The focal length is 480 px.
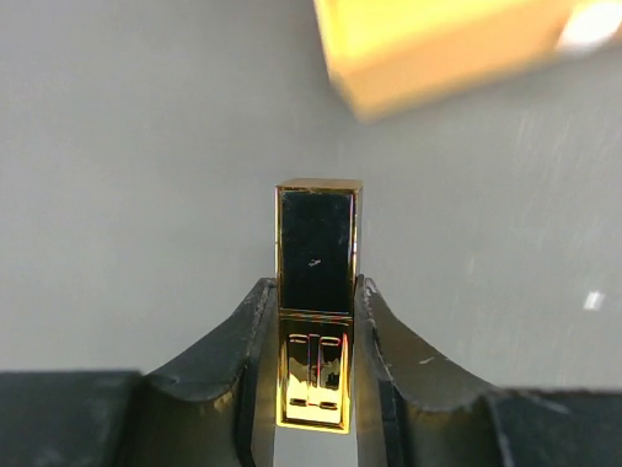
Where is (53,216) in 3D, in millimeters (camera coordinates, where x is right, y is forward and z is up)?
(-150, 279, 10)

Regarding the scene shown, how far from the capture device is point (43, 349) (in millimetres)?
276

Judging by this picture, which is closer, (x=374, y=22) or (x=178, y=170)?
(x=374, y=22)

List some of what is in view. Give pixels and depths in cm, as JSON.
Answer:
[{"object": "small black-gold palette", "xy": [317, 256], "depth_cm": 13.7}, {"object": "open yellow drawer", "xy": [455, 20], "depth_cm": 15.8}]

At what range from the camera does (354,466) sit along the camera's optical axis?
22.6cm

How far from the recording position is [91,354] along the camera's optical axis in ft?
0.876

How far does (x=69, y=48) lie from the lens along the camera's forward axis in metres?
0.283

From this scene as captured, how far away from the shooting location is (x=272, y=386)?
0.114m

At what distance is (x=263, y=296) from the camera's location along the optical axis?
0.419 ft

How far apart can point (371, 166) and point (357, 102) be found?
34 mm

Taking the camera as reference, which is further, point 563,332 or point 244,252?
point 244,252

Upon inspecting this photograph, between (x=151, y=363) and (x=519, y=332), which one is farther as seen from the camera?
(x=151, y=363)

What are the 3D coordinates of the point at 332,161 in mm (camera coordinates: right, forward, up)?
(11, 238, 36)

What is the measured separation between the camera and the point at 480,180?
0.718 ft

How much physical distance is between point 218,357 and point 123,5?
260 millimetres

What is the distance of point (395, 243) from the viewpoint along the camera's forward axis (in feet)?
0.745

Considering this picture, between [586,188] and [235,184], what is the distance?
0.543ft

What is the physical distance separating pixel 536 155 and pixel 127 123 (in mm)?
214
